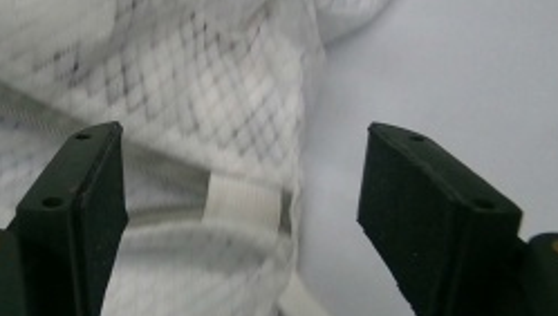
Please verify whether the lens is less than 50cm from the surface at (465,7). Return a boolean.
true
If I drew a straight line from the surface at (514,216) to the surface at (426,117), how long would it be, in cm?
approximately 12.6cm
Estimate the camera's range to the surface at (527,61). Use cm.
approximately 21.8cm
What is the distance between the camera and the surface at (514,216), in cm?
approximately 7.7cm
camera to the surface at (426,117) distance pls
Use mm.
approximately 199mm
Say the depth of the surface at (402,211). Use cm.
approximately 9.2cm
